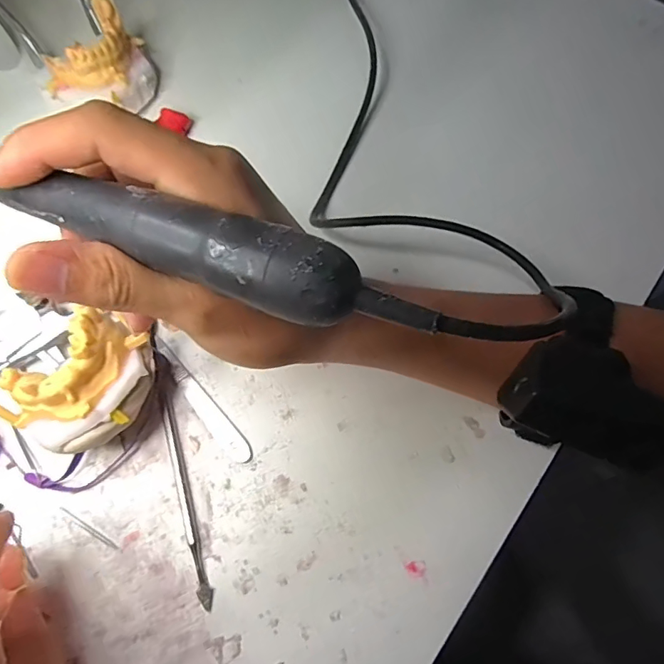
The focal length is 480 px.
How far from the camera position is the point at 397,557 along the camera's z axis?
250mm

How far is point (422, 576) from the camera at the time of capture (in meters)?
0.25

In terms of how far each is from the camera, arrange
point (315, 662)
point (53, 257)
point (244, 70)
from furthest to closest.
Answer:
point (244, 70) > point (315, 662) > point (53, 257)

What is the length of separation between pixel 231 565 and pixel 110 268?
0.564 feet

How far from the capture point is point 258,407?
284mm

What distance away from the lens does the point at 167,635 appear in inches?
9.29

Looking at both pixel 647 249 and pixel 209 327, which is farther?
pixel 647 249

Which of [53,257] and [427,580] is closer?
[53,257]

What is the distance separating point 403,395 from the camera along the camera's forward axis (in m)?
0.28

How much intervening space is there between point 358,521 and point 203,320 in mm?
150

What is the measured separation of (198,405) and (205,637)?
124 mm

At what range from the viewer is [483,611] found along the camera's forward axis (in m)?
0.35

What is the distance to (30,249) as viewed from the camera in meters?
0.15

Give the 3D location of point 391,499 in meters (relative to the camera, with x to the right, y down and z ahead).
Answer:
(0.034, 0.096, 0.263)

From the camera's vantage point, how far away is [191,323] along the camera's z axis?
0.578 ft

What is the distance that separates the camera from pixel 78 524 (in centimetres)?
26.0

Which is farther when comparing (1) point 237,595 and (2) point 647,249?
(2) point 647,249

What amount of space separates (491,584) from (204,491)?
0.25m

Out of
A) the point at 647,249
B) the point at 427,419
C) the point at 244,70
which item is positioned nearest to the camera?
the point at 427,419

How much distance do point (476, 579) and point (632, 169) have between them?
45.2 cm

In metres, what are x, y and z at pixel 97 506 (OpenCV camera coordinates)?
(-0.130, 0.098, 0.265)

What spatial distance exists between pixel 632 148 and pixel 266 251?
49.4 centimetres

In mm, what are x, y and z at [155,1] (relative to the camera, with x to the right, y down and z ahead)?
(-145, -271, 424)
